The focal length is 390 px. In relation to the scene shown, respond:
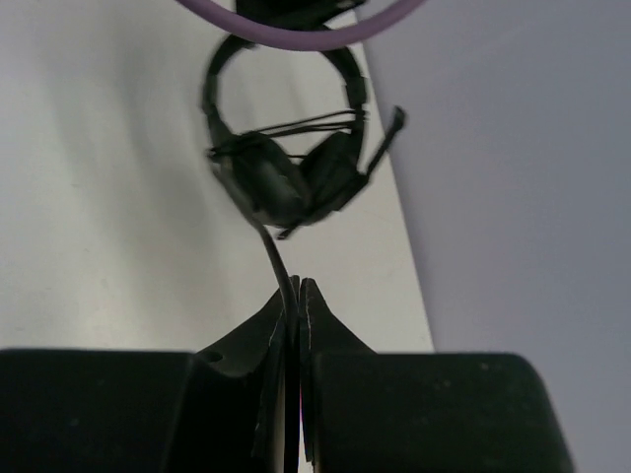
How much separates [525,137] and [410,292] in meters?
0.307

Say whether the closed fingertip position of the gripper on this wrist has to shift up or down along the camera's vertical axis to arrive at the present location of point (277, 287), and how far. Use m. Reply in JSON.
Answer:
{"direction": "down", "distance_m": 0.044}

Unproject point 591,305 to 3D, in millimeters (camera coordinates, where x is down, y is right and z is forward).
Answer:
(84, 363, 504)

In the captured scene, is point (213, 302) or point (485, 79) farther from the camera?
point (485, 79)

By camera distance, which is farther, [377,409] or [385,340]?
[385,340]

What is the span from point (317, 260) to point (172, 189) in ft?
0.741

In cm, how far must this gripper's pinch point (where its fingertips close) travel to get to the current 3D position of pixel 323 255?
42.8

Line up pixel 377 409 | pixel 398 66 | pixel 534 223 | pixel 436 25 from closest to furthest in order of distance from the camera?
pixel 377 409 → pixel 534 223 → pixel 436 25 → pixel 398 66

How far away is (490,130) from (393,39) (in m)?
0.237

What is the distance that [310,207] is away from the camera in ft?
1.140

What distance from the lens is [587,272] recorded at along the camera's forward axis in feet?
1.643

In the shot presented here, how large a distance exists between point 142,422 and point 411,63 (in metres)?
0.703

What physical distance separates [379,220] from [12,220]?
49.6cm

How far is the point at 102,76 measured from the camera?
0.419m

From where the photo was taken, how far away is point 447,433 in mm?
29

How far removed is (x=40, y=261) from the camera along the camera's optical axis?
0.363 meters

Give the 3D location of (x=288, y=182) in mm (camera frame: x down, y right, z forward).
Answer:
(-50, -23, 326)

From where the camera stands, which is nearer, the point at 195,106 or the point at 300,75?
the point at 195,106

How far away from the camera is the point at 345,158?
0.366 m

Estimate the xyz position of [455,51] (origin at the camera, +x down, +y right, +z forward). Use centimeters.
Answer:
(-28.8, 21.0, 57.8)

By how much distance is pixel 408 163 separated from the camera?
0.677 m

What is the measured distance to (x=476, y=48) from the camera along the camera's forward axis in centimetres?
55.4

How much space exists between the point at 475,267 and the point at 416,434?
2.098ft

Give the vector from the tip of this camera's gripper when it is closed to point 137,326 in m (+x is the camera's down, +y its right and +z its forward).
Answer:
(0.073, -0.183, 0.259)

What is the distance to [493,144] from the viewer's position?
22.15 inches

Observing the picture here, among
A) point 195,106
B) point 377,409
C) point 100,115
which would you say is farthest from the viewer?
point 195,106

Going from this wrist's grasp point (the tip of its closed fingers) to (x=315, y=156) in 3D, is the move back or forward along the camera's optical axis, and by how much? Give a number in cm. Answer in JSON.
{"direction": "forward", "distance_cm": 21.5}
